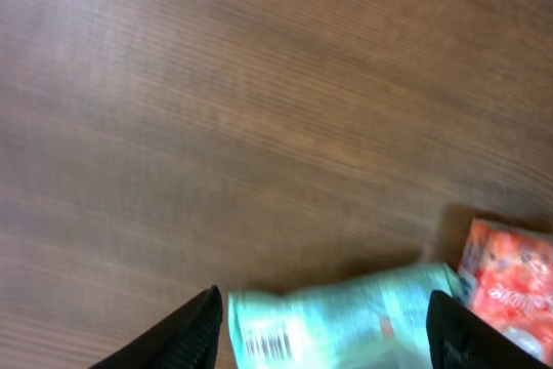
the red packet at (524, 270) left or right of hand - Right.
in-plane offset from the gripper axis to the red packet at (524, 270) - Right 97 millimeters / down 33 millimeters.
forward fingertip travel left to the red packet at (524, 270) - 57 millimeters.
